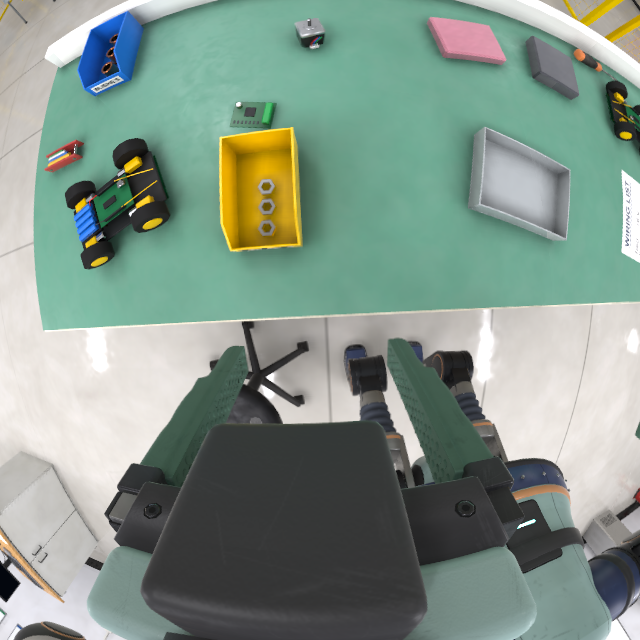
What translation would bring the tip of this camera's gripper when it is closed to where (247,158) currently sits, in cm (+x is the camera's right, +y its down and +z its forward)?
(-11.1, -27.1, 23.6)

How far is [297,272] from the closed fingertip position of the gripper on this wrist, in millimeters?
292

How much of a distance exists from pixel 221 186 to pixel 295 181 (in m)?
0.10

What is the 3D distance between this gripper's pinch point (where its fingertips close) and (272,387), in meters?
1.11

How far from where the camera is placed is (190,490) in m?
0.03

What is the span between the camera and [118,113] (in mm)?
379

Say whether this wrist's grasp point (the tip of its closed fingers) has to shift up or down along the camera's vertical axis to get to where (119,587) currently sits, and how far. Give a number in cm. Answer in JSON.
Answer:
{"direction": "down", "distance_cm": 2.8}

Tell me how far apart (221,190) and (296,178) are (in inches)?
3.98

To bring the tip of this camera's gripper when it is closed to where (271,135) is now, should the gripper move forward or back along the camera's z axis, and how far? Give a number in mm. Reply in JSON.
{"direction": "forward", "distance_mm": 177}

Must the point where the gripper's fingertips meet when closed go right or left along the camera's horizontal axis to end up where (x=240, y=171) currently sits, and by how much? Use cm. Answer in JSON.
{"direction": "left", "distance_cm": 12.1}

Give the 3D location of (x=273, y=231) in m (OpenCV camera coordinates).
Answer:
(-0.068, -0.129, 0.415)

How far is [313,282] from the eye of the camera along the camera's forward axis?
1.462 feet

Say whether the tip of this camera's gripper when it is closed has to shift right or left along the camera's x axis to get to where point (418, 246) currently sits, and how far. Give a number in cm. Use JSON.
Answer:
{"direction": "right", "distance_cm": 15.4}

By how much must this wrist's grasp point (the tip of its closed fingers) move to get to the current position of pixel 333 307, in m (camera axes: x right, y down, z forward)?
(0.023, -0.040, 0.285)

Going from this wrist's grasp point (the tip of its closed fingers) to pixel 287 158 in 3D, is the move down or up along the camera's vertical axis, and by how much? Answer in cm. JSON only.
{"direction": "up", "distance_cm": 26.7}

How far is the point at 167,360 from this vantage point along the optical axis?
4.342 feet

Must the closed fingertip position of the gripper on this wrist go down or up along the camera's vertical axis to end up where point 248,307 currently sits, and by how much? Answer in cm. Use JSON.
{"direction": "up", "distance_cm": 4.0}

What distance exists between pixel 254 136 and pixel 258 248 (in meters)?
0.16

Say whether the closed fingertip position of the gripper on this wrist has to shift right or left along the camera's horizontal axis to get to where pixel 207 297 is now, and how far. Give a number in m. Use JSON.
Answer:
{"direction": "left", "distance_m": 0.179}

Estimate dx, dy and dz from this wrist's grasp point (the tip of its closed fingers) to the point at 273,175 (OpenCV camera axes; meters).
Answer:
(-0.069, -0.240, 0.242)
